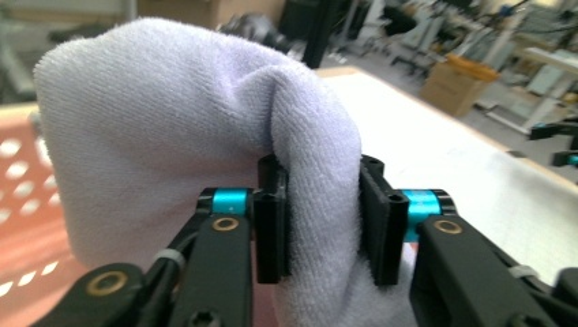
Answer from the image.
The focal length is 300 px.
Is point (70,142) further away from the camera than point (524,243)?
no
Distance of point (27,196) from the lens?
19.1 centimeters
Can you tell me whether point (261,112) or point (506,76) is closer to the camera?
point (261,112)
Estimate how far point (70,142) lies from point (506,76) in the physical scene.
521.2 centimeters
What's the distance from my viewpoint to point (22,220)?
19.4 centimeters
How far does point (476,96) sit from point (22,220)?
321.9 centimeters
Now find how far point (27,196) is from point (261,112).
19.5 centimeters
